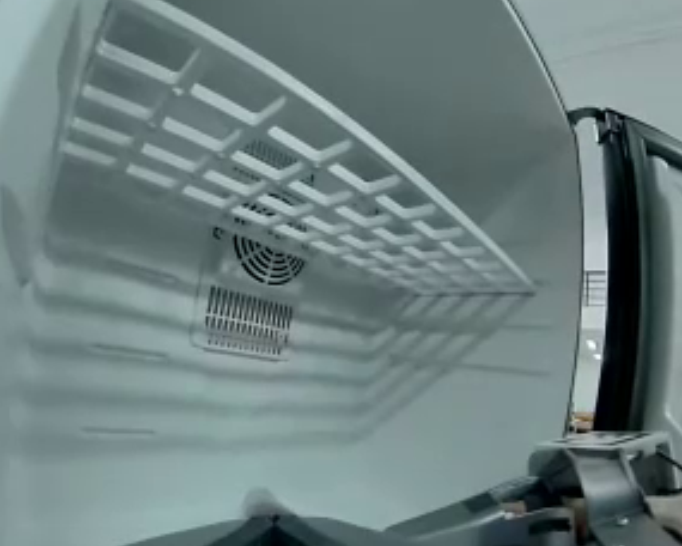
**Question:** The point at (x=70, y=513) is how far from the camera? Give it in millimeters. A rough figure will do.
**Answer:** 168

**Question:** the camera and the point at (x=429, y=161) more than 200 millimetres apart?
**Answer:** Yes

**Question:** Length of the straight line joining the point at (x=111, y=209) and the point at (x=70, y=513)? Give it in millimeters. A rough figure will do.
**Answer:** 219

